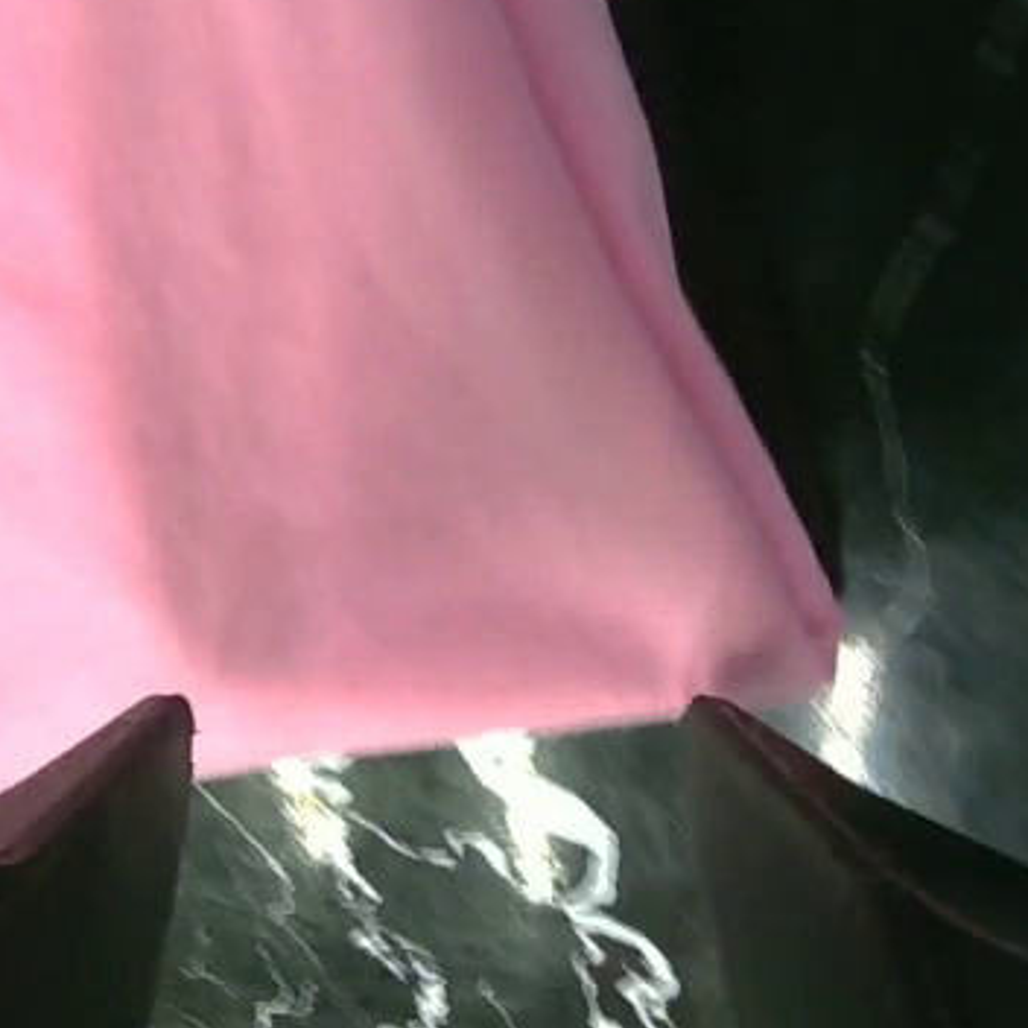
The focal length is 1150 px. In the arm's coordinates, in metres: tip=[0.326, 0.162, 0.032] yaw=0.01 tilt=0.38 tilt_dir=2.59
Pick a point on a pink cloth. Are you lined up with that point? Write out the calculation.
Pink cloth: pixel (74, 287)
Spot straight below the gripper: (457, 674)
Gap right in the picture ~ -0.047 m
Gap up in the picture ~ 0.050 m
Picture right, in the arm's axes = (cos(yaw), sin(yaw)) = (cos(0.01), sin(0.01)) = (1.000, 0.010)
Picture up, in the arm's axes = (-sin(yaw), cos(yaw)) = (-0.010, 1.000)
Move = gap right * picture right + gap up * picture up = -0.047 * (1.000, 0.010) + 0.050 * (-0.010, 1.000) = (-0.048, 0.050) m
New position = tip + move = (0.326, 0.162) + (-0.048, 0.050) = (0.278, 0.212) m
Length of the move = sqrt((-0.048)**2 + 0.050**2) = 0.069 m
Lined up (within 0.02 m)? 0.069 >= 0.02, so no
